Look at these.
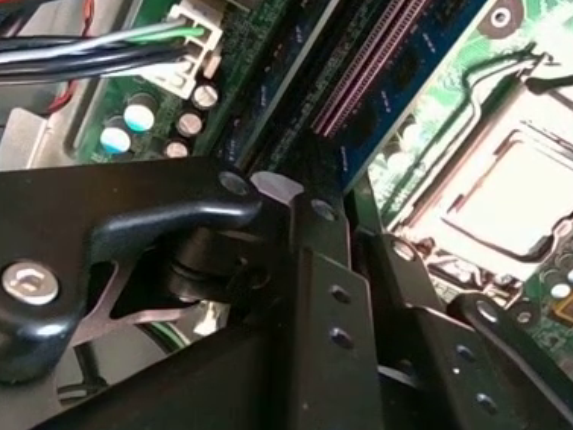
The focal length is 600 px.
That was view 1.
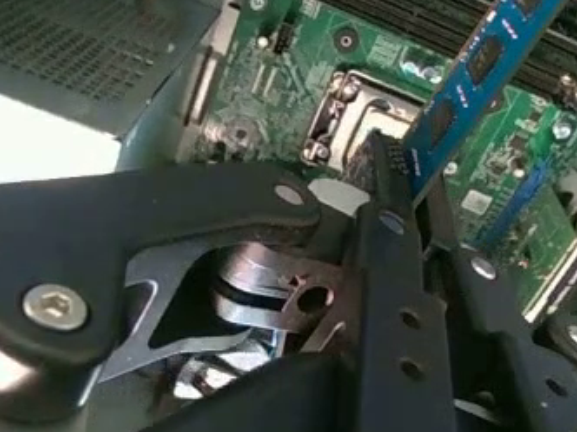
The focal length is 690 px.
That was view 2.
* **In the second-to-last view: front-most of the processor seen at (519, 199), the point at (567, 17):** The point at (567, 17)
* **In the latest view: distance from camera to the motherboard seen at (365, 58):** 321 mm
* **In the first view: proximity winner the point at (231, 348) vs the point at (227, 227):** The point at (231, 348)
